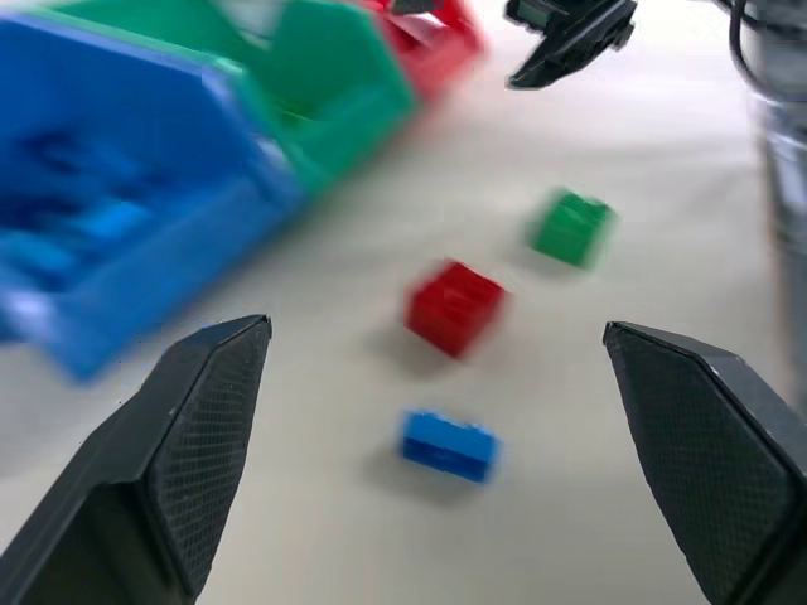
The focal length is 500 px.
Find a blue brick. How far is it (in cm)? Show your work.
Location: (450, 444)
Endpoints: (403, 430), (495, 460)
Span in pixels = √((495 − 403)² + (460 − 430)²) = 97 px
Actual span ≈ 3.1 cm
Depth = focal length × actual span ÷ span in pixels = 500 × 3.1 ÷ 97 = 16.0 cm
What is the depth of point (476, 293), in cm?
20.6
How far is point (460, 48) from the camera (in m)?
0.35
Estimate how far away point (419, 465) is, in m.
0.17
